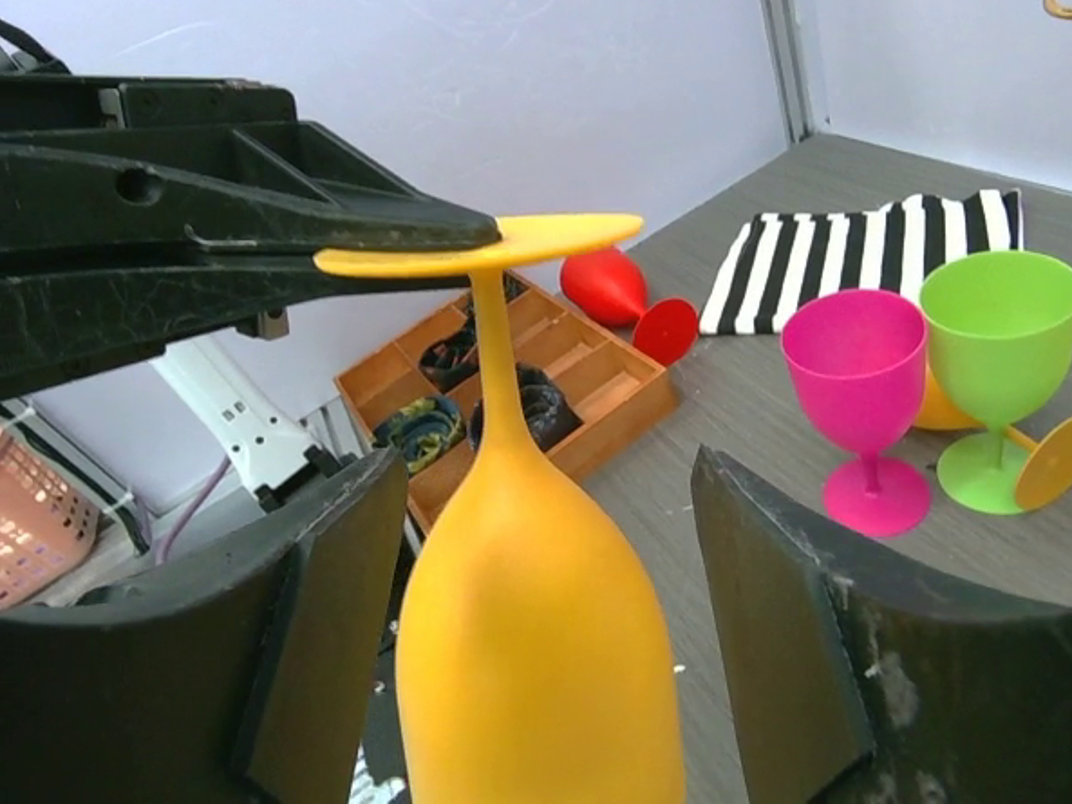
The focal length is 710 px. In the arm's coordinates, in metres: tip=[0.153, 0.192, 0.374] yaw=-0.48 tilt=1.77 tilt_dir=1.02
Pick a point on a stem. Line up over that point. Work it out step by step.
Stem: at (505, 429)
Going straight down, the gripper lands at: (605, 573)
Gap right in the picture ~ -0.014 m
Gap up in the picture ~ 0.023 m
Picture right, in the arm's axes = (cos(yaw), sin(yaw)) = (cos(-0.48), sin(-0.48)) = (0.887, -0.462)
Picture up, in the arm's axes = (-sin(yaw), cos(yaw)) = (0.462, 0.887)
Move = gap right * picture right + gap up * picture up = -0.014 * (0.887, -0.462) + 0.023 * (0.462, 0.887) = (-0.002, 0.027) m
New position = tip + move = (0.153, 0.192) + (-0.002, 0.027) = (0.151, 0.219) m
Distance to move = sqrt((-0.002)**2 + 0.027**2) = 0.027 m
Lined up before moving (within 0.02 m)? 0.027 >= 0.02, so no
